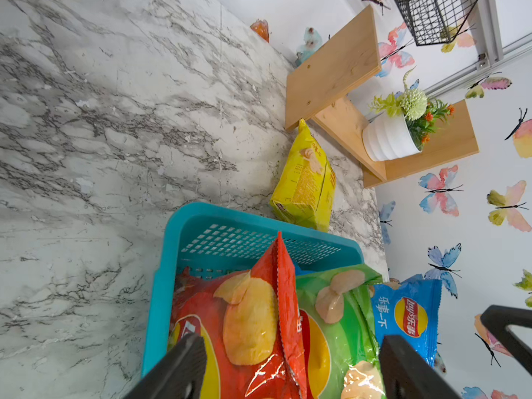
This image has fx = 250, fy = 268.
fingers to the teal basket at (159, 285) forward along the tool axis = 0.07 m
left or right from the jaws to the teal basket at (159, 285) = Left
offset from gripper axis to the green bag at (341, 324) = Right: 0.04 m; down: 0.10 m
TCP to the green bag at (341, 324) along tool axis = 0.09 m
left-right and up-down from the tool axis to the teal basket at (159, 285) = Left: 0.09 m; down: 0.04 m
